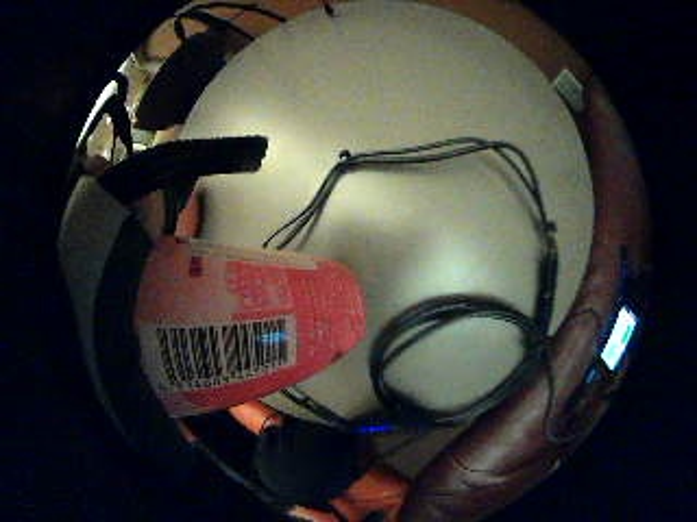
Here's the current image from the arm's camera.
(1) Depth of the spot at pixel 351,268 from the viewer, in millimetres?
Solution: ~141 millimetres
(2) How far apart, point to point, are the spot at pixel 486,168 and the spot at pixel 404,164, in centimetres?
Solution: ~7.1 centimetres
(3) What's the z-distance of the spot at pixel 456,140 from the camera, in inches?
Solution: ~4.0 inches
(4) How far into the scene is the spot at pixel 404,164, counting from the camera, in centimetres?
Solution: ~12.2 centimetres
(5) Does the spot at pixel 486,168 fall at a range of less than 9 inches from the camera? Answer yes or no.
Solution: Yes
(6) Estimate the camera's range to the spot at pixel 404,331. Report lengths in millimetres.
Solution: ~130 millimetres
